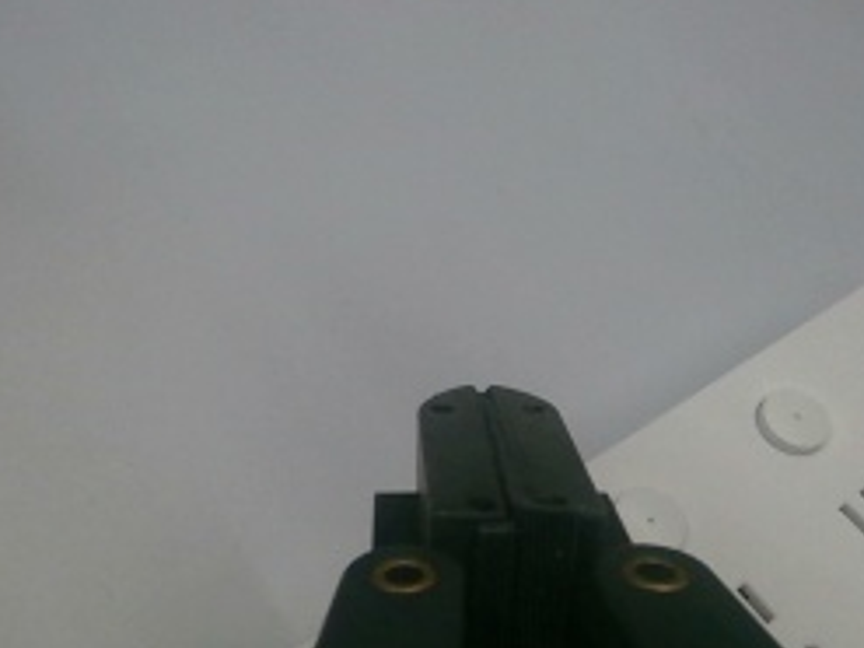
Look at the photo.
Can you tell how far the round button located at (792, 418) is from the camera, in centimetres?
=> 15.5 cm.
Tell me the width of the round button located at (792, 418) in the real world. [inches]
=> 0.5 in.
